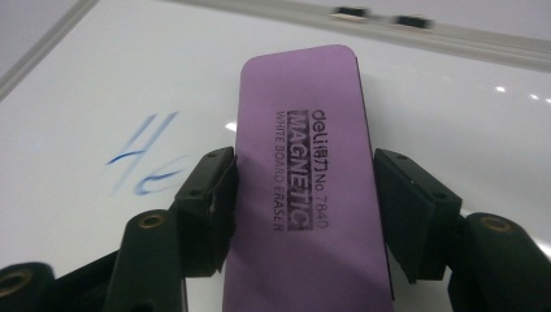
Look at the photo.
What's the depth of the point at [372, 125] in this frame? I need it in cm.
It's 13.3 centimetres away.
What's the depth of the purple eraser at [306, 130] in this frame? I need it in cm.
It's 9.3 centimetres away.
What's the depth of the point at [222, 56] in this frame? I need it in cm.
It's 17.1 centimetres away.
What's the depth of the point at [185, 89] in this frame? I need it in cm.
It's 16.6 centimetres away.
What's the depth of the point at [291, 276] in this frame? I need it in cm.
It's 7.7 centimetres away.
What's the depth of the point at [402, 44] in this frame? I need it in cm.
It's 14.8 centimetres away.
